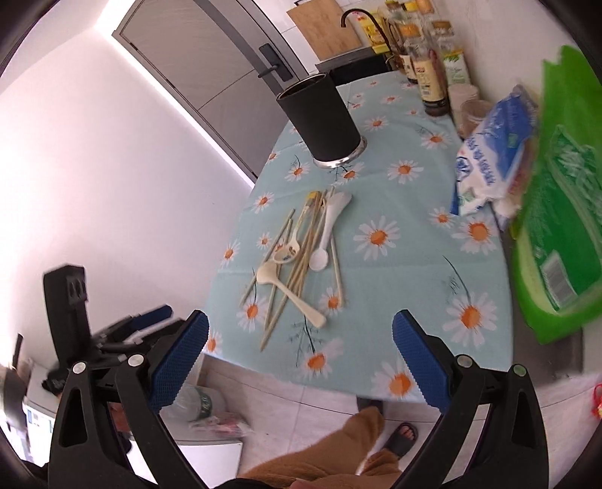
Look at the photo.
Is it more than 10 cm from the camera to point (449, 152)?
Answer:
Yes
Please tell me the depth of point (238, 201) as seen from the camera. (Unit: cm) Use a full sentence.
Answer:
As far as I can tell, point (238, 201) is 191.3 cm from the camera.
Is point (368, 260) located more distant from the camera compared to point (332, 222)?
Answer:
No
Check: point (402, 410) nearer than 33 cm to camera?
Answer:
No
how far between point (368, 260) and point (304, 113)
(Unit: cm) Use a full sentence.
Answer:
Measured point to point, point (368, 260) and point (304, 113) are 26.4 cm apart.
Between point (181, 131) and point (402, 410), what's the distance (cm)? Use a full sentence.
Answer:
Measured point to point, point (181, 131) and point (402, 410) are 219.1 cm apart.
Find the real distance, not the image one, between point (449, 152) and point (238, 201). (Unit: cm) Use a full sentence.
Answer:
The vector from point (449, 152) to point (238, 201) has a length of 180.5 cm.
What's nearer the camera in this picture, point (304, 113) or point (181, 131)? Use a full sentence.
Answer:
In the comparison between point (304, 113) and point (181, 131), the closer to the camera is point (304, 113).
